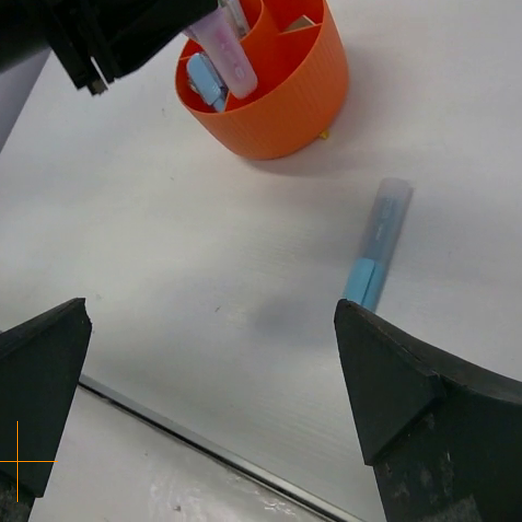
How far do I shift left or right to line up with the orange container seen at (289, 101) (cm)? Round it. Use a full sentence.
The arm's lateral step to align the jaws with the orange container seen at (289, 101) is 5cm right.
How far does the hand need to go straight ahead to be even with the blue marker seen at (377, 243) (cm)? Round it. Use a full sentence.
Along the tool axis, the blue marker seen at (377, 243) sits beyond the tool tip by 14cm.
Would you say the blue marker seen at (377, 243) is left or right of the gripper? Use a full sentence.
In the photo, the blue marker seen at (377, 243) is found to the right of the gripper.
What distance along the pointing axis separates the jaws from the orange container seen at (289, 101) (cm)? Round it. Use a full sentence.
To be level with the orange container seen at (289, 101), the gripper must still advance 24cm.
